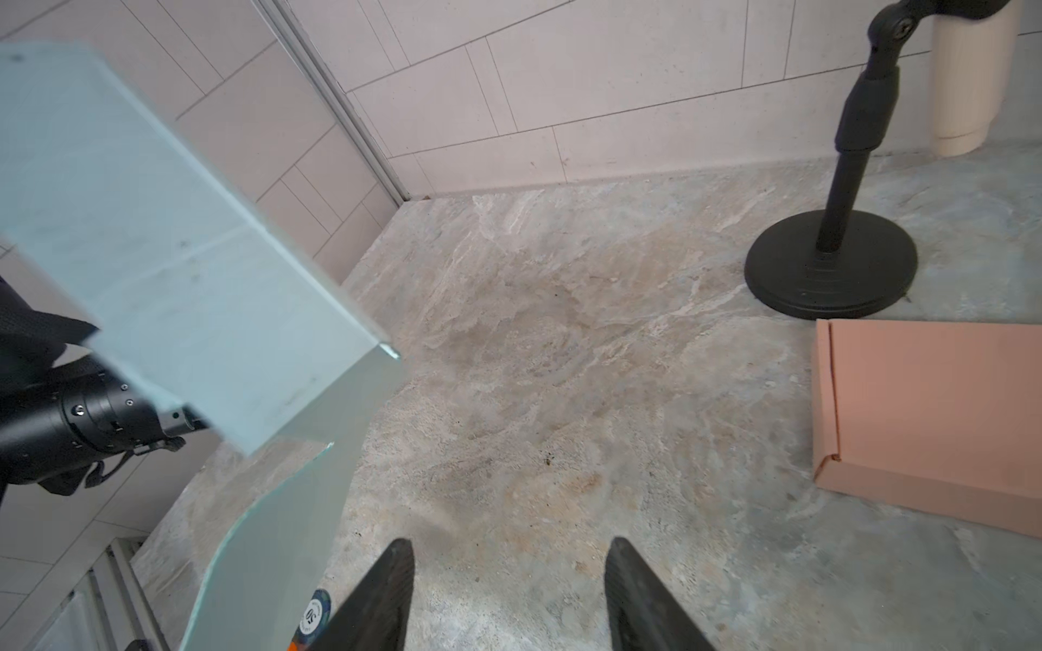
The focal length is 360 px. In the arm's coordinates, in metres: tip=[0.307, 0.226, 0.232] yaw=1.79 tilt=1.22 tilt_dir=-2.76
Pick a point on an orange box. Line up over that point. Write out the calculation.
Orange box: at (928, 394)
Going straight down, the gripper lands at: (632, 640)
Error right in the image ≈ 0.203 m
Error up in the image ≈ 0.099 m
Image right, in the arm's axes = (cos(yaw), sin(yaw)) = (cos(1.79), sin(1.79)) = (-0.217, 0.976)
Image up, in the arm's axes = (-sin(yaw), cos(yaw)) = (-0.976, -0.217)
Move = error right * image right + error up * image up = 0.203 * (-0.217, 0.976) + 0.099 * (-0.976, -0.217) = (-0.141, 0.177) m
Goal = tip + move = (0.307, 0.226) + (-0.141, 0.177) = (0.166, 0.403) m
Length of the move = sqrt((-0.141)^2 + 0.177^2) = 0.226 m
Already lined up (within 0.02 m)? 0.226 >= 0.02, so no
